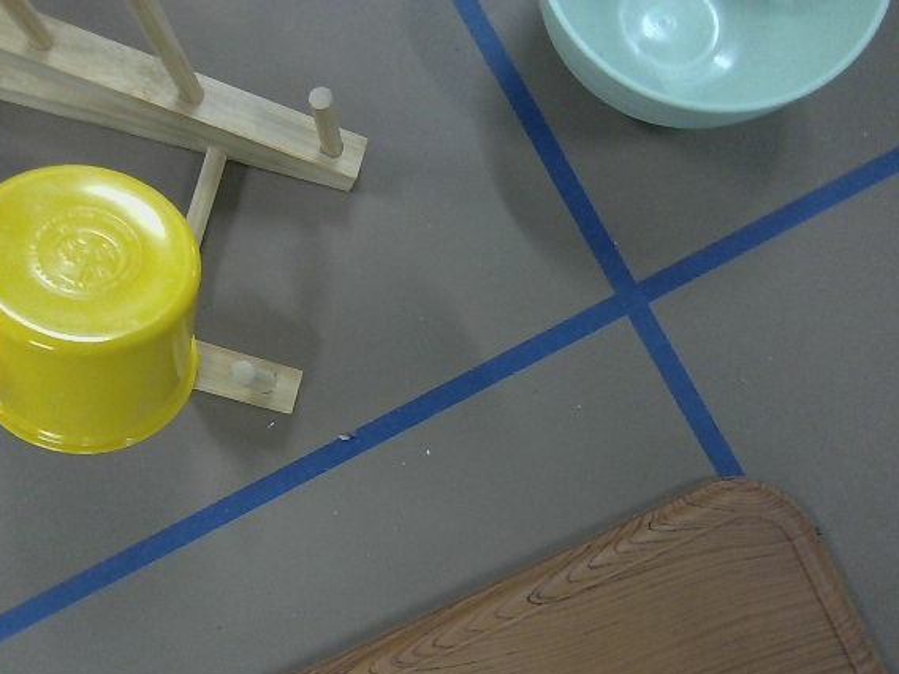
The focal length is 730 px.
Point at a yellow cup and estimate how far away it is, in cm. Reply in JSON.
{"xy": [73, 307], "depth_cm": 20.4}
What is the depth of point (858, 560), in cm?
30.1
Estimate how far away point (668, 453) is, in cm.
30.7
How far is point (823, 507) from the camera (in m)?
0.303
